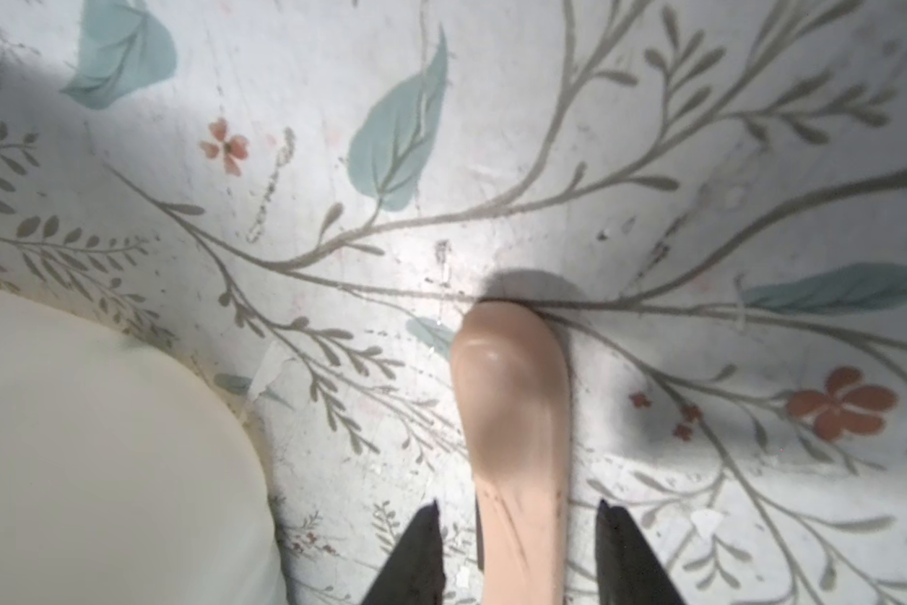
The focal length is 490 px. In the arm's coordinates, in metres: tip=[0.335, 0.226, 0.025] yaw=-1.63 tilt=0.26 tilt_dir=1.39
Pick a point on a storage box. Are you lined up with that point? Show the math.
Storage box: pixel (41, 472)
Going straight down, the gripper lands at: (537, 506)
Gap right in the picture ≈ -0.091 m
Gap up in the picture ≈ 0.012 m
Picture right, in the arm's axes = (cos(yaw), sin(yaw)) = (cos(-1.63), sin(-1.63)) = (-0.059, -0.998)
Picture up, in the arm's axes = (-sin(yaw), cos(yaw)) = (0.998, -0.059)
Move = gap right · picture right + gap up · picture up = -0.091 · (-0.059, -0.998) + 0.012 · (0.998, -0.059) = (0.017, 0.090) m
New position = tip + move = (0.335, 0.226) + (0.017, 0.090) = (0.352, 0.316) m
Distance to move = √(0.017² + 0.090²) = 0.092 m
Lined up (within 0.02 m)? 0.092 ≥ 0.02, so no
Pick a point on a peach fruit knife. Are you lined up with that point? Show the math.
Peach fruit knife: pixel (515, 478)
Going straight down, the gripper lands at: (537, 506)
Gap right in the picture ≈ -0.004 m
Gap up in the picture ≈ 0.007 m
Picture right, in the arm's axes = (cos(yaw), sin(yaw)) = (cos(-1.63), sin(-1.63)) = (-0.059, -0.998)
Picture up, in the arm's axes = (-sin(yaw), cos(yaw)) = (0.998, -0.059)
Move = gap right · picture right + gap up · picture up = -0.004 · (-0.059, -0.998) + 0.007 · (0.998, -0.059) = (0.007, 0.004) m
New position = tip + move = (0.335, 0.226) + (0.007, 0.004) = (0.342, 0.230) m
Distance to move = √(0.007² + 0.004²) = 0.008 m
Lined up (within 0.02 m)? 0.008 < 0.02, so yes
